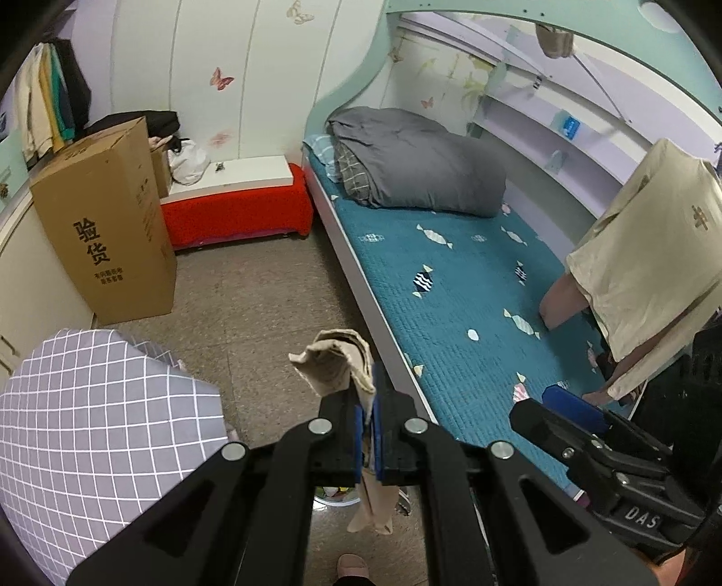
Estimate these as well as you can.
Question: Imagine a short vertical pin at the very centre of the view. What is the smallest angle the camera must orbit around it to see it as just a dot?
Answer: 42 deg

